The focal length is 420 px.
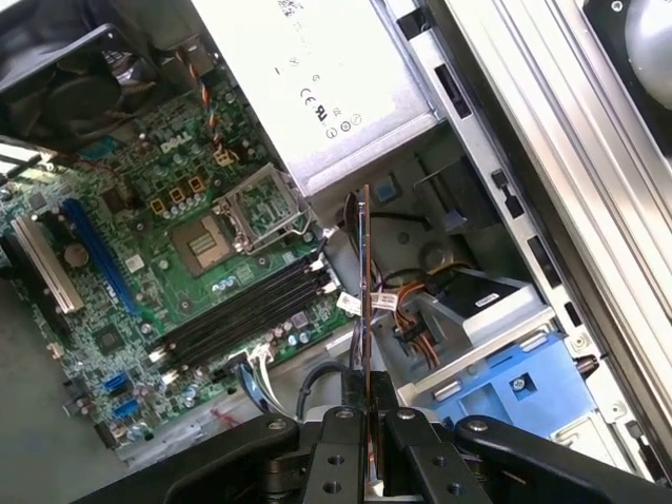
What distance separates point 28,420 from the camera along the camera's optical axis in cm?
30.3

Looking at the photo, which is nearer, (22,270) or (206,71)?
(206,71)

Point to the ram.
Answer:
(364,277)

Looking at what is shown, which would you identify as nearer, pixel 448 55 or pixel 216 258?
pixel 448 55

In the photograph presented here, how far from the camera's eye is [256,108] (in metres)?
0.204

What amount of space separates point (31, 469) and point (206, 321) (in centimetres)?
15.3

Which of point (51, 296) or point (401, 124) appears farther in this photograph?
point (51, 296)

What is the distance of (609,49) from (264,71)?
0.316 metres

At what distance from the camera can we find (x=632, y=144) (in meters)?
0.355

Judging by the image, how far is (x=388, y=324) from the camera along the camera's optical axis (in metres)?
0.352

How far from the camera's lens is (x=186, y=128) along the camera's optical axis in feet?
1.130

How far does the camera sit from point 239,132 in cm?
34.5

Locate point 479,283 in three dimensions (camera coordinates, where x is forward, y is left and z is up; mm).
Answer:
(257, -89, -19)

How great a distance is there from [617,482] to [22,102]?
29.5 cm

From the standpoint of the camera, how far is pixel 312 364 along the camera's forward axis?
36.4cm

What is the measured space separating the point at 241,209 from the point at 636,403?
29.0 centimetres

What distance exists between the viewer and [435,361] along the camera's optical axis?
13.34 inches

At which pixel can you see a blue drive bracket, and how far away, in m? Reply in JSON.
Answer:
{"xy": [505, 390], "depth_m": 0.198}

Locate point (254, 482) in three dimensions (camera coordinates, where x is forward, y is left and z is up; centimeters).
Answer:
(10.0, 2.0, -5.6)
